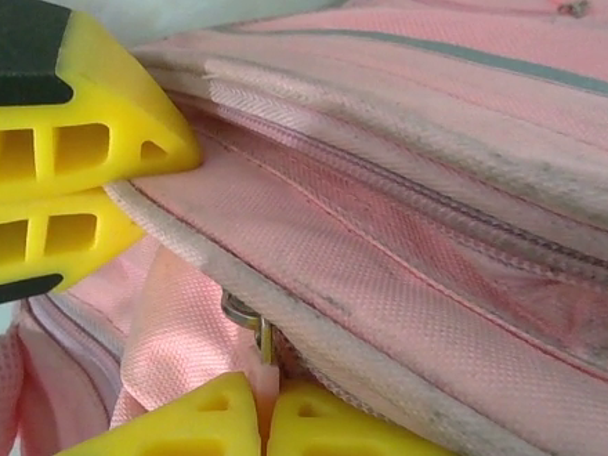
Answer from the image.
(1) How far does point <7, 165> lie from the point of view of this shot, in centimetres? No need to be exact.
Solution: 9 centimetres
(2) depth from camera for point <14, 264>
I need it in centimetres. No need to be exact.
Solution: 10 centimetres
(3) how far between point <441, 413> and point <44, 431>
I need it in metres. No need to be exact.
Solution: 0.14 metres
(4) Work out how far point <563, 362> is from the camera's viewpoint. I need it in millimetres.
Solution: 77 millimetres
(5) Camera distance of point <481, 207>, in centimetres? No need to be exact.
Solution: 10 centimetres
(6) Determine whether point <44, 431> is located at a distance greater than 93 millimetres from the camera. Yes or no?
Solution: yes
